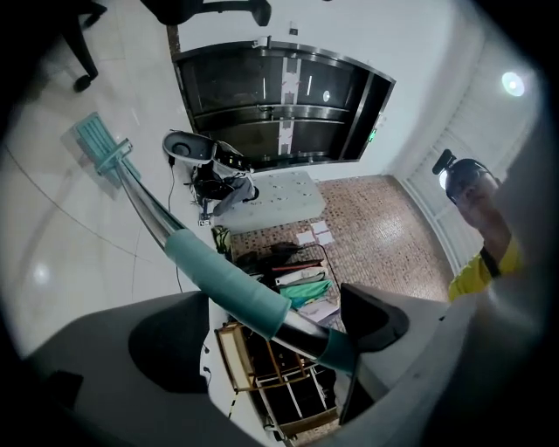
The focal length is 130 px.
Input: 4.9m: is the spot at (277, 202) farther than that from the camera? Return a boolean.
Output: false
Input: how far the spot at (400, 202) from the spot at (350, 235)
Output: 2.49m
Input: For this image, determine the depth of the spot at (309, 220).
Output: 2.58m
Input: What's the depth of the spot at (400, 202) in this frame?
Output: 3.15m
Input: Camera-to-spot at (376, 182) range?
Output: 3.47m
